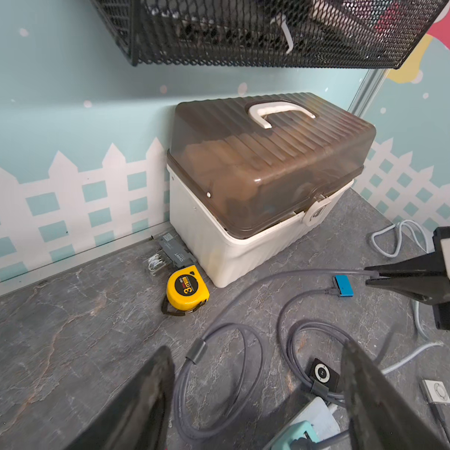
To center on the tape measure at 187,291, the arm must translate left.
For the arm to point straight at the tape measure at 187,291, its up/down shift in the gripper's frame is 0.169 metres down.
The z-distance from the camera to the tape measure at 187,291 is 0.370 metres.
